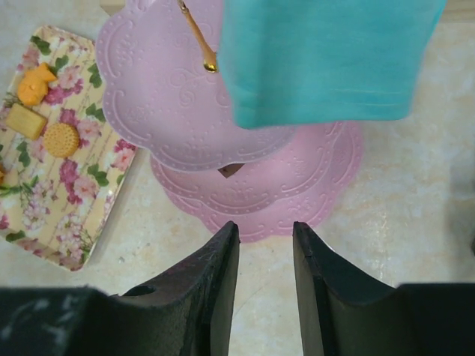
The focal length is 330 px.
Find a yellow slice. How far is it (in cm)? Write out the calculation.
Pixel: (25, 121)
Opposite edges: (19, 132), (31, 111)
Span in the image = √((31 − 19)² + (132 − 111)²) = 24 px
Actual span ≈ 3.3 cm
Depth = focal length × actual span ÷ span in the image = 330 × 3.3 ÷ 24 = 45.4 cm
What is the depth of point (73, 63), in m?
0.457
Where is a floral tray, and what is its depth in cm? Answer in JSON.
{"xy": [45, 210], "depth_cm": 44.5}
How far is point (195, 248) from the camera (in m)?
0.424
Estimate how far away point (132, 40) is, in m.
0.225
